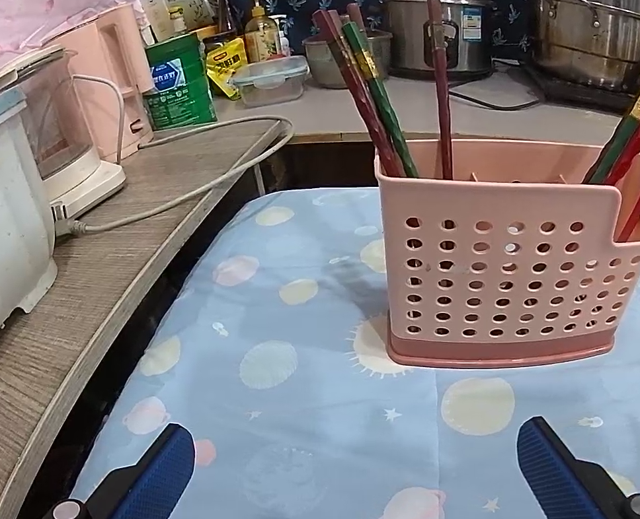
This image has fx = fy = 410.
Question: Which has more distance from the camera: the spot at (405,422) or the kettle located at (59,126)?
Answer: The kettle located at (59,126).

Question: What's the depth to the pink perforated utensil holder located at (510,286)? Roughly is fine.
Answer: 23 centimetres.

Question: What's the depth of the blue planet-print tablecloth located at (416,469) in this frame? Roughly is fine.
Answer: 22 centimetres.

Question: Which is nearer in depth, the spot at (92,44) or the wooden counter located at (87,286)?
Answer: The wooden counter located at (87,286).

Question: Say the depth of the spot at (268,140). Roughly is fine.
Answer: 55 centimetres.

